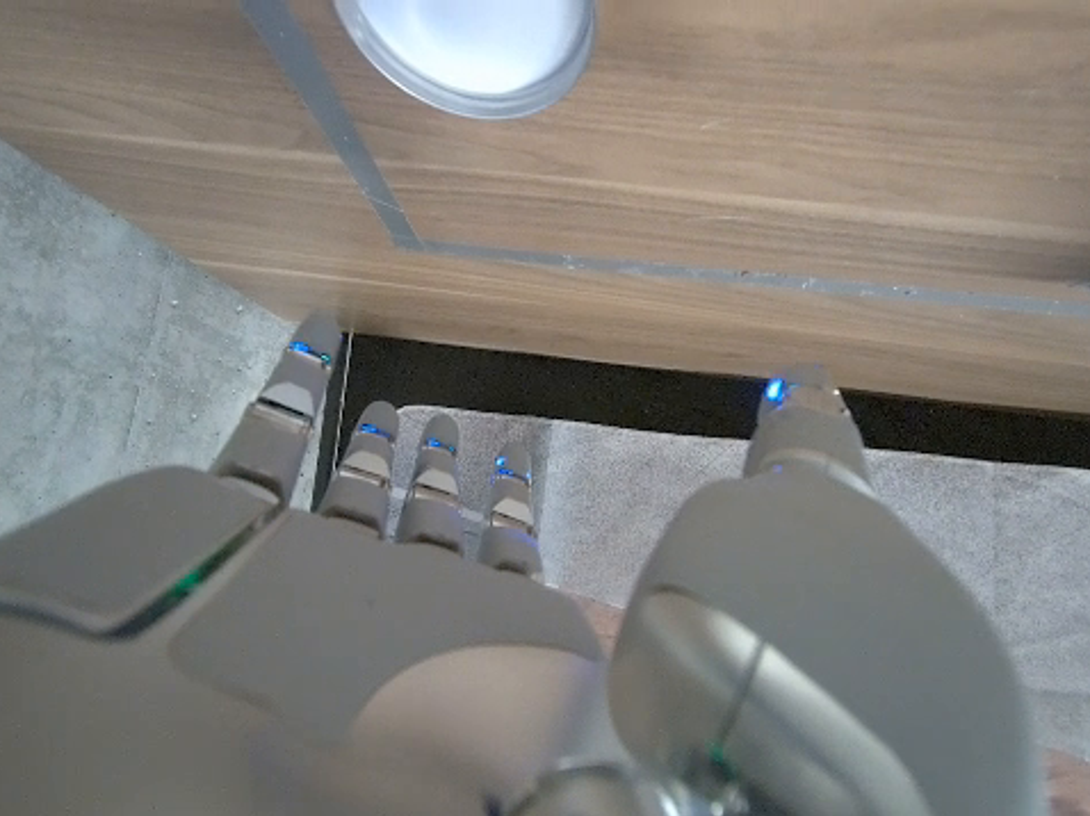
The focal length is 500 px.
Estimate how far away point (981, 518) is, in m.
0.488
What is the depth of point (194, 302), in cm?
45.4
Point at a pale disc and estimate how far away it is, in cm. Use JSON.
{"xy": [468, 42], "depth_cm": 17.6}
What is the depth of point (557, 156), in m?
0.240
